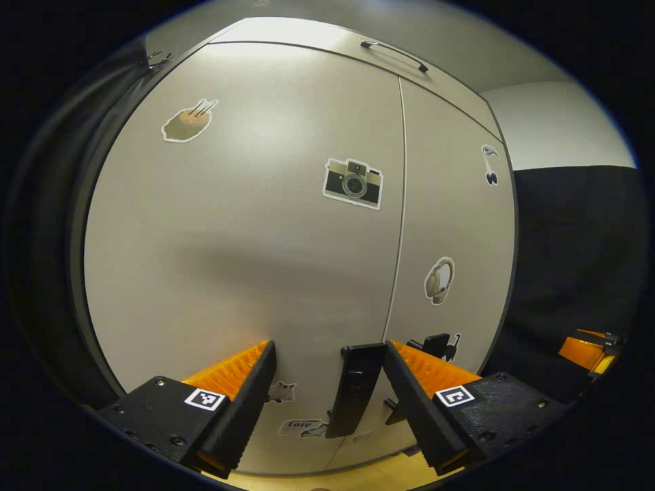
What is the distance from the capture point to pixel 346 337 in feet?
0.510

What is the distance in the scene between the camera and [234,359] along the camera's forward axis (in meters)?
0.105

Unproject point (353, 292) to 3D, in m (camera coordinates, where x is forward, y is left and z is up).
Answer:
(0.156, -0.019, -0.039)

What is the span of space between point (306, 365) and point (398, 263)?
0.387 feet

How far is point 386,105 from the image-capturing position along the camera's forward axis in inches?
6.55

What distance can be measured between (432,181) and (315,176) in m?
0.116

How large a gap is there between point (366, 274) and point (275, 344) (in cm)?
8.8

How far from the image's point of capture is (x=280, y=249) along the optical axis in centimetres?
13.8

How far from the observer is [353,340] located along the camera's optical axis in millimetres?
157

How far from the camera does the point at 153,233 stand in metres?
0.107

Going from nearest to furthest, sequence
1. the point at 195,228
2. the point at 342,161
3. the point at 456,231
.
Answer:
the point at 195,228 → the point at 342,161 → the point at 456,231

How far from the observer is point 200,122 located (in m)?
0.113

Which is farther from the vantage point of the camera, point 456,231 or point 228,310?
point 456,231

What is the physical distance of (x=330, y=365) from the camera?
0.152 meters

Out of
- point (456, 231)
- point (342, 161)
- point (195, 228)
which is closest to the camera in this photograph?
point (195, 228)

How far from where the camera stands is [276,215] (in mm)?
136

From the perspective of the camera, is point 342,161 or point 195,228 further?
point 342,161

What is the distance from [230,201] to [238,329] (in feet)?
0.315

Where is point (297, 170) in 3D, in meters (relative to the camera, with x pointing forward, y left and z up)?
(0.140, 0.021, 0.058)

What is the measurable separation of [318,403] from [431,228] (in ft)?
0.693

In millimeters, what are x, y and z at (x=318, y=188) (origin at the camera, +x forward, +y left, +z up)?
(145, 6, 44)

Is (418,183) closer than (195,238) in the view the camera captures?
No

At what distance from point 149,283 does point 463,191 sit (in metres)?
0.301
